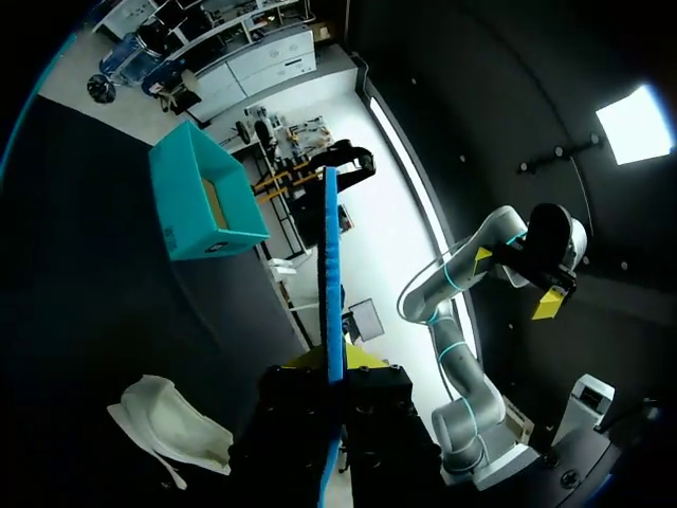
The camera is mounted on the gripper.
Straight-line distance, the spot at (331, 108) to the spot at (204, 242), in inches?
148.3 inches.
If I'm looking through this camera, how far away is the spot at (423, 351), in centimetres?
340.0 centimetres.
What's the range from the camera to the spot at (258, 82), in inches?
86.9 inches.
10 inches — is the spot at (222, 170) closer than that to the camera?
No.
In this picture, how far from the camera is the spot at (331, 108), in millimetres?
3182 millimetres.
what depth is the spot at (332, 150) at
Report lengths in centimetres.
233.3 centimetres.
